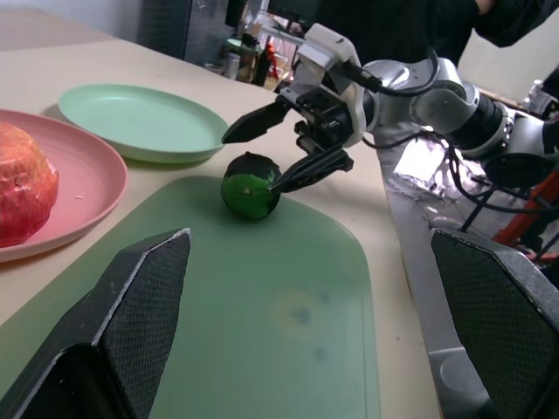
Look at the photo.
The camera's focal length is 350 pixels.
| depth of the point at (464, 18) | 33.8 inches |
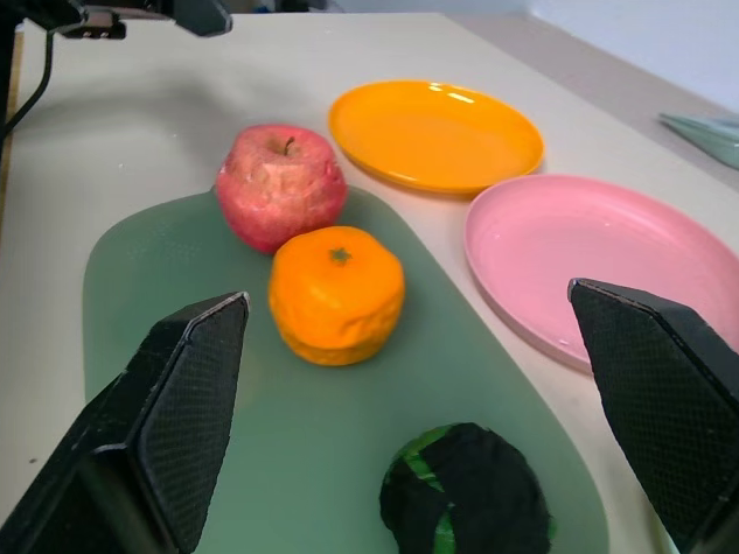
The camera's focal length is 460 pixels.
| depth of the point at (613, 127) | 20.3 inches |
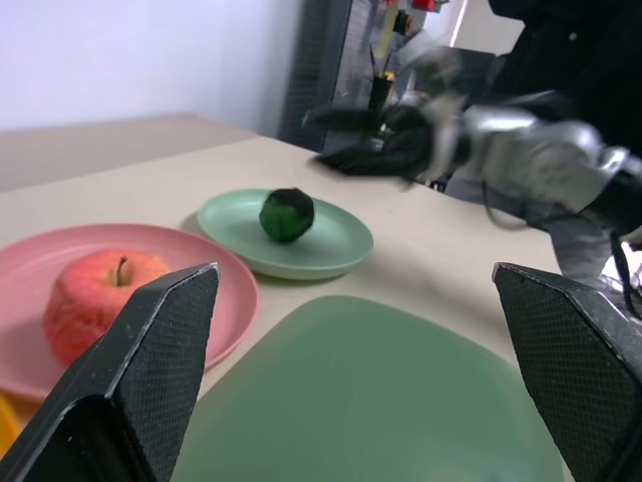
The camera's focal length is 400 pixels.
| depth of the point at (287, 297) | 14.0 inches |
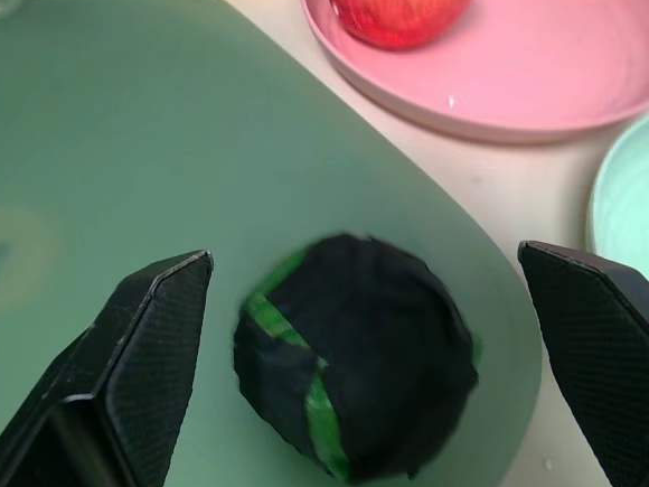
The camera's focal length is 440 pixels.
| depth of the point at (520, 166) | 8.0 inches |
